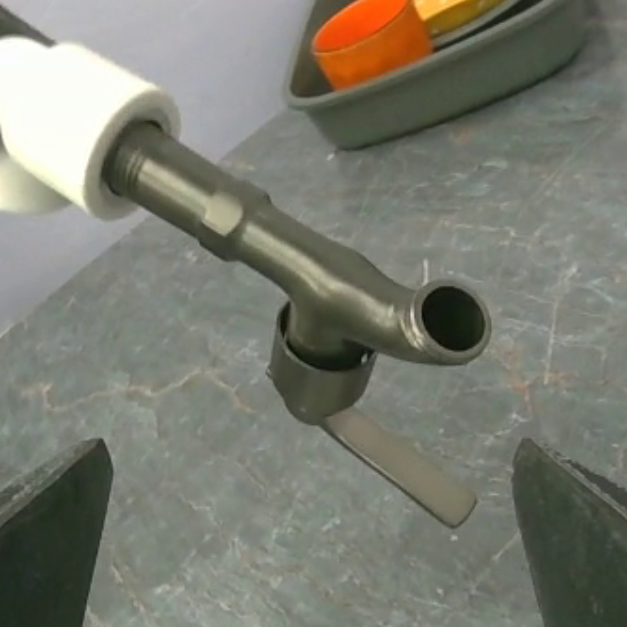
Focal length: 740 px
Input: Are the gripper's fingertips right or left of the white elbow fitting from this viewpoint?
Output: right
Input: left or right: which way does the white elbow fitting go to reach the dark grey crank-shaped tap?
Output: right
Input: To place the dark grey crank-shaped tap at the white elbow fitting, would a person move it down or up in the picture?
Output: up
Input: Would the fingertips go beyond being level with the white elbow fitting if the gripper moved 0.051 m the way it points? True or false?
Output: False
